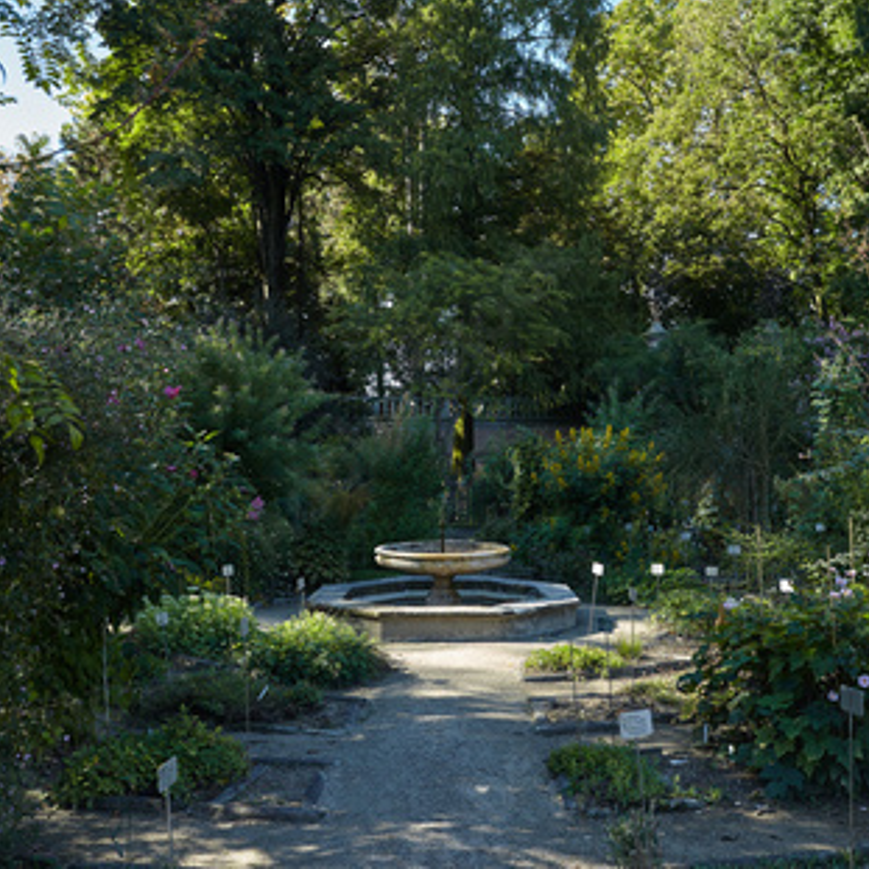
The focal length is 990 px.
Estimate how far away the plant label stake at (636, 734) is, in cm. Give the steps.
Endpoints: (635, 709), (642, 807)
Real size ≈ 39.5 cm
Size in pixels = √((642 − 635)² + (807 − 709)²) = 98 px
Distance = focal length × real size / size in pixels = 990 × 39.5 / 98 = 399.0 cm
